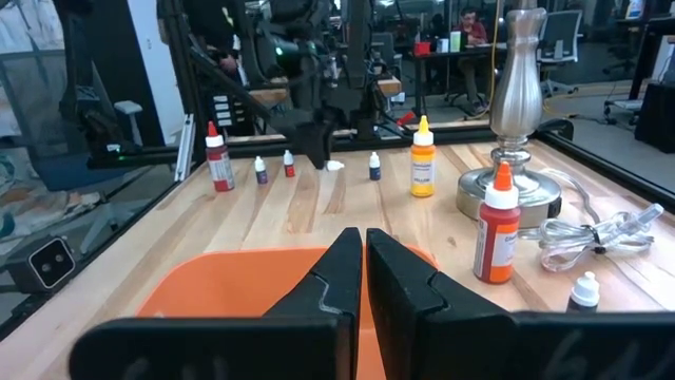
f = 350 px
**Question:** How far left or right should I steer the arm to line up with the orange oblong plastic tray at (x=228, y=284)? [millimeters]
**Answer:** Left by 99 mm

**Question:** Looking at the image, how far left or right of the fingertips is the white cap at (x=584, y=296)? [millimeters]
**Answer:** Right by 186 mm

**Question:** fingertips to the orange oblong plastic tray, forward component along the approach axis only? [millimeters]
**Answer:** ~140 mm

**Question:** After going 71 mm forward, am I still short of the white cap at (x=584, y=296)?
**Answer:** Yes

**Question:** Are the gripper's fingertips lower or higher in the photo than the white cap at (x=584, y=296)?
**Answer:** Higher

